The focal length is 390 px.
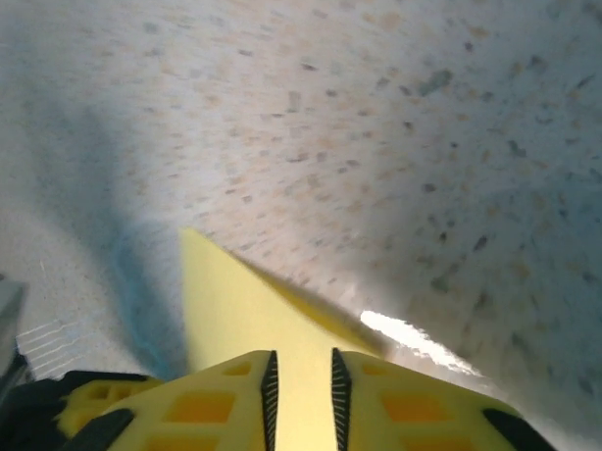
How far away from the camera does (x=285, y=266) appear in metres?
0.122

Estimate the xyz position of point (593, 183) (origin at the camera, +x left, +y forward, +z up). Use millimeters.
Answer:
(-49, 64, 7)

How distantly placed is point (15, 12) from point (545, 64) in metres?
0.277

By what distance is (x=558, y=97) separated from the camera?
6.4 centimetres

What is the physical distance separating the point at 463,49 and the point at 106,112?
163 mm

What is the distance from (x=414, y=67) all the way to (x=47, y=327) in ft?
1.549

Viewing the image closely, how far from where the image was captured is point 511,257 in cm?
7.6

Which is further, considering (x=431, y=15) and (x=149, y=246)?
(x=149, y=246)

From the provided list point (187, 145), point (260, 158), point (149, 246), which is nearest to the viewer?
point (260, 158)

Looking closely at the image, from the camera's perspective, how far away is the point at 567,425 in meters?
0.078

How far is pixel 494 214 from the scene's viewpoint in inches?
3.00

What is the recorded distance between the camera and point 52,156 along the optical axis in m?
0.247

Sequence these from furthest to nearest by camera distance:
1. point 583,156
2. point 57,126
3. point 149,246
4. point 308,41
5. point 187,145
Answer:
point 57,126 > point 149,246 > point 187,145 > point 308,41 > point 583,156

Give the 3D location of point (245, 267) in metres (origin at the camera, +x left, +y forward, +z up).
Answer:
(0.020, 0.137, -0.015)

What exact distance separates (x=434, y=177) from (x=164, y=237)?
0.424 feet

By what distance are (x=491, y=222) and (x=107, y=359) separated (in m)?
0.301

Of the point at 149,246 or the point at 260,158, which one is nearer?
the point at 260,158

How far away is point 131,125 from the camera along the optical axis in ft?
0.542

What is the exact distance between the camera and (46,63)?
21.0cm

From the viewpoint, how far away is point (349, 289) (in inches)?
4.23

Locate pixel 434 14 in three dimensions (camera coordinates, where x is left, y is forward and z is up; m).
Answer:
(-0.026, 0.073, 0.041)

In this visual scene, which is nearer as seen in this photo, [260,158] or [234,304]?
[260,158]

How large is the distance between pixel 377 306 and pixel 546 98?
0.199ft
